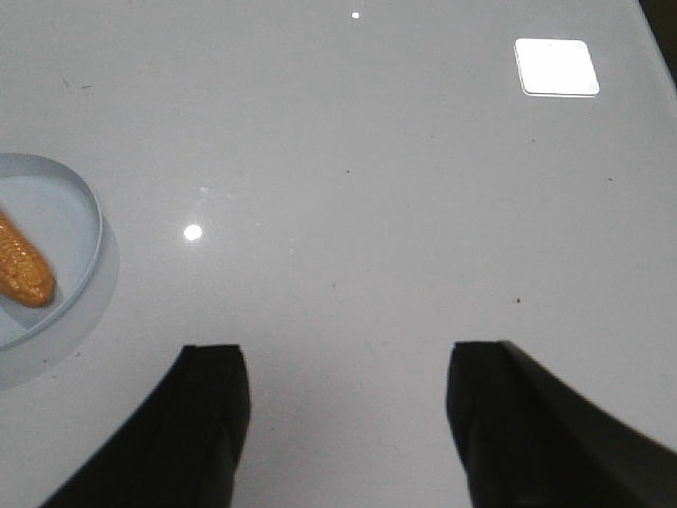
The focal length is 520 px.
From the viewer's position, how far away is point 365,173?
47.9 centimetres

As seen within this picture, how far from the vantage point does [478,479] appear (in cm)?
9.2

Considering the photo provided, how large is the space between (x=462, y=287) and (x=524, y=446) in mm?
350

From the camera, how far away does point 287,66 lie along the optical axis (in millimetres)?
542

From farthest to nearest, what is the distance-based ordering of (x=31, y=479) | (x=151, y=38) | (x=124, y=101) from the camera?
(x=151, y=38) → (x=124, y=101) → (x=31, y=479)

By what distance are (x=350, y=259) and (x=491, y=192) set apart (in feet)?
0.483

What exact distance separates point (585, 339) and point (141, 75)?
0.475 meters

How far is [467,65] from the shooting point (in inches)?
21.73

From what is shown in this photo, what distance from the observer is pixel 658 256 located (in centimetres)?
44.6

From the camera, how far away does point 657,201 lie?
0.474m

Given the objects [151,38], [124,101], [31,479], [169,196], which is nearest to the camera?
[31,479]

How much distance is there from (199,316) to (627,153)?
0.420 metres

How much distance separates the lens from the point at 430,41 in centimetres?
56.7

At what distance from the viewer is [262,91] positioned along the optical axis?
1.718 feet

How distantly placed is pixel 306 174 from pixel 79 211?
7.77 inches

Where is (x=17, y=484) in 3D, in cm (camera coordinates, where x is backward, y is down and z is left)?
(-34.6, 16.0, 21.0)

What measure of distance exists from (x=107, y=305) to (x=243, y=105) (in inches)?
9.03

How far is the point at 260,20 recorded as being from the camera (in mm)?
575

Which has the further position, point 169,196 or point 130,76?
point 130,76

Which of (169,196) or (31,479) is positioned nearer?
(31,479)

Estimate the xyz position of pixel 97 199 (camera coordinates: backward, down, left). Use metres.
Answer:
(-0.456, -0.037, 0.206)

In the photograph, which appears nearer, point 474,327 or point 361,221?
point 474,327

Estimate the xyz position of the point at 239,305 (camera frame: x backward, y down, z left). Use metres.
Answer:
(-0.412, 0.050, 0.076)
